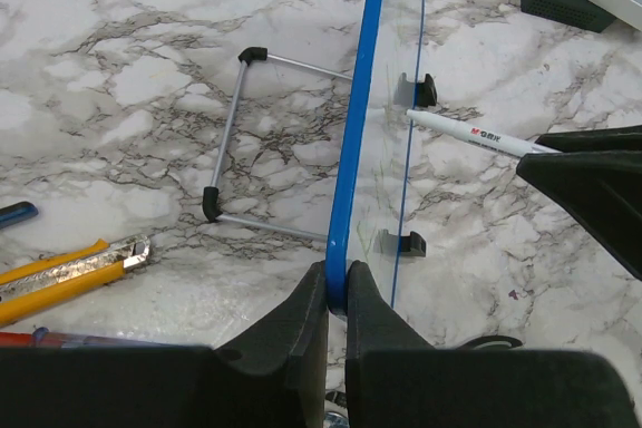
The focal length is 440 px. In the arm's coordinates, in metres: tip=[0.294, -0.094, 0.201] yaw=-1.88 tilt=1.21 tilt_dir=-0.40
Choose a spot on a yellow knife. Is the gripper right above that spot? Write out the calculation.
Yellow knife: pixel (36, 287)
Spot straight below the gripper: (340, 272)
Error right in the picture: about -0.168 m
Error up in the picture: about 0.019 m (as if seen from straight overhead; perspective puts the point's pixel below the landing spot)
Picture right, in the arm's axes = (cos(yaw), sin(yaw)) = (cos(-1.88), sin(-1.88)) = (-0.304, -0.953)
Picture up, in the arm's axes = (-sin(yaw), cos(yaw)) = (0.953, -0.304)
Move = error right * picture right + error up * picture up = -0.168 * (-0.304, -0.953) + 0.019 * (0.953, -0.304) = (0.069, 0.154) m
Target = tip + move = (0.294, -0.094) + (0.069, 0.154) = (0.363, 0.060) m
Distance to move = sqrt(0.069^2 + 0.154^2) = 0.169 m
Lined up (within 0.02 m)? 0.169 >= 0.02, so no
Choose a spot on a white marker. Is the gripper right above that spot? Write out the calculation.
White marker: pixel (496, 142)
Spot straight below the gripper: (340, 272)
Error right in the picture: about 0.084 m
Error up in the picture: about 0.076 m
Picture right, in the arm's axes = (cos(yaw), sin(yaw)) = (cos(-1.88), sin(-1.88)) = (-0.304, -0.953)
Picture up, in the arm's axes = (-sin(yaw), cos(yaw)) = (0.953, -0.304)
Move = error right * picture right + error up * picture up = 0.084 * (-0.304, -0.953) + 0.076 * (0.953, -0.304) = (0.047, -0.103) m
Target = tip + move = (0.294, -0.094) + (0.047, -0.103) = (0.341, -0.197) m
Distance to move = sqrt(0.047^2 + (-0.103)^2) = 0.113 m
Lined up (within 0.02 m)? 0.113 >= 0.02, so no
